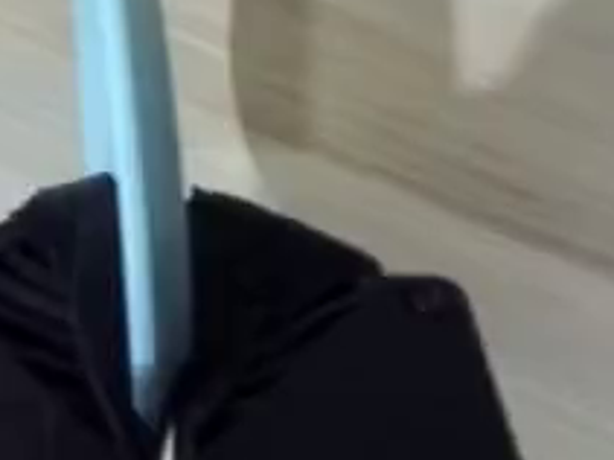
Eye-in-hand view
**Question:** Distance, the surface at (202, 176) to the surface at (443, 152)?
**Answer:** Approx. 2.9 inches.

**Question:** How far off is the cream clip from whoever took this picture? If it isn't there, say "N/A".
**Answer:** N/A

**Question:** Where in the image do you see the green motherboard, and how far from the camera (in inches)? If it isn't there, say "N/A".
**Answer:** N/A

